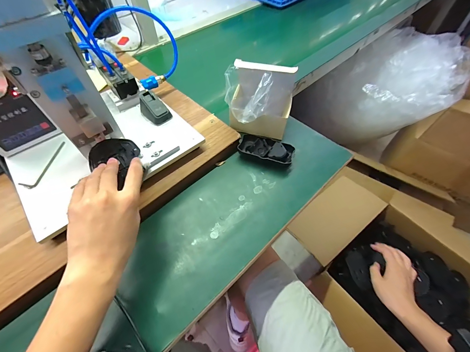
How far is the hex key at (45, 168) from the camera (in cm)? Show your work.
Opposite edges: (19, 185), (65, 142)
Real size ≈ 11.3 cm
Apparent size = √((65 - 19)² + (185 - 142)²) = 63 px
Focal length ≈ 230 px
Distance from the camera = focal length × real size / apparent size = 230 × 11.3 / 63 = 41.3 cm
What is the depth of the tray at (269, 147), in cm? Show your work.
Opposite edges: (239, 141), (292, 157)
Real size ≈ 11.3 cm
Apparent size = √((292 - 239)² + (157 - 141)²) = 55 px
Distance from the camera = focal length × real size / apparent size = 230 × 11.3 / 55 = 47.3 cm
